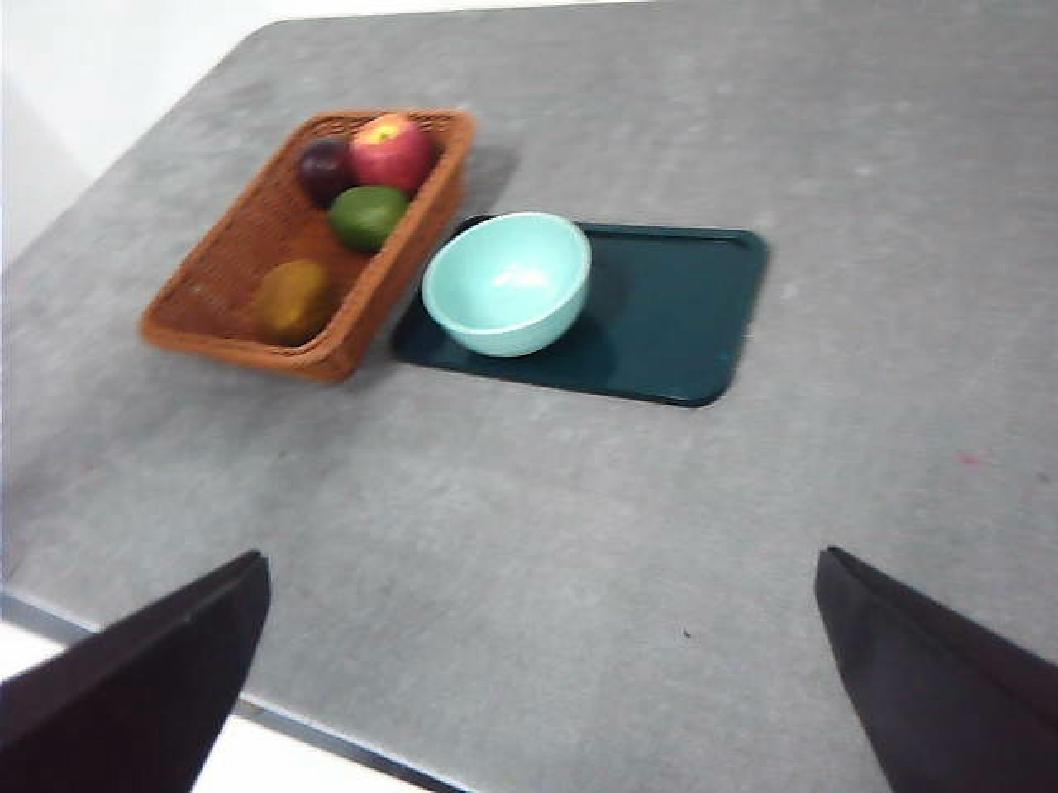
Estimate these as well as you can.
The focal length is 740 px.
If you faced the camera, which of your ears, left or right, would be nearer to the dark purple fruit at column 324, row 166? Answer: right
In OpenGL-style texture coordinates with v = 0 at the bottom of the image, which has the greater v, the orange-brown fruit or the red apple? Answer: the red apple
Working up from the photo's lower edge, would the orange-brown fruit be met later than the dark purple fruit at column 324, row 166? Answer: no
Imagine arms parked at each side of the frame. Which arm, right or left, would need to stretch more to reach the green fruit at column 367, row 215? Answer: right
